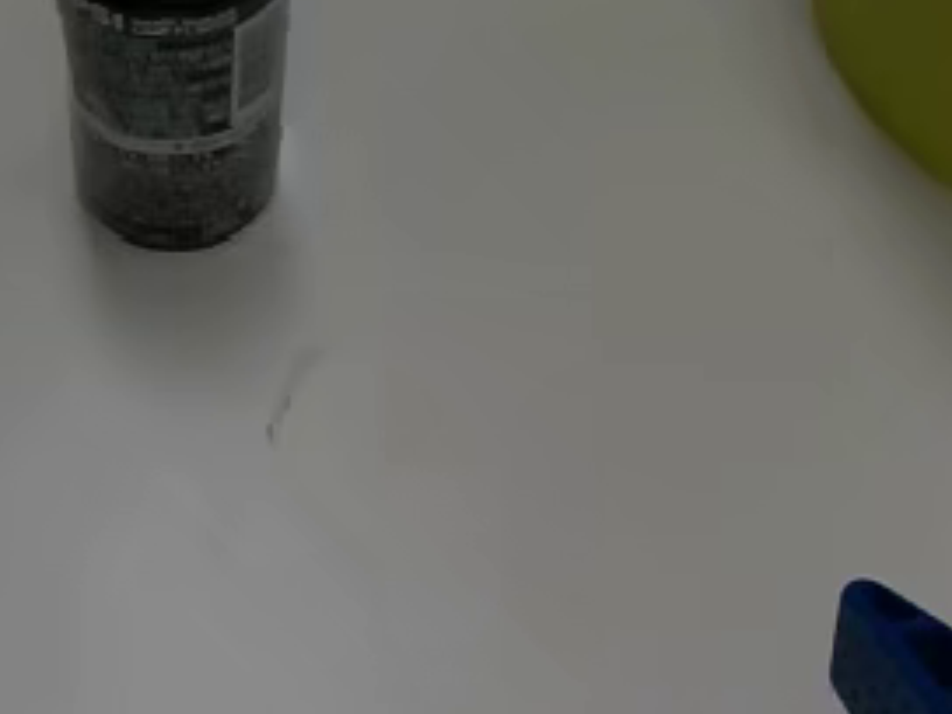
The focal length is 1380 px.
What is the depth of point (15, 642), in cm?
29.1
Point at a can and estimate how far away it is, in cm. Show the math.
Pixel: (169, 19)
Opposite edges: (61, 24), (288, 24)
Apparent size = 288 − 61 = 227 px
Physical size ≈ 4.7 cm
Distance = focal length × physical size / apparent size = 1380 × 4.7 / 227 = 28.6 cm
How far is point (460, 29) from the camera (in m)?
0.39
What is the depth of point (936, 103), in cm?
36.3
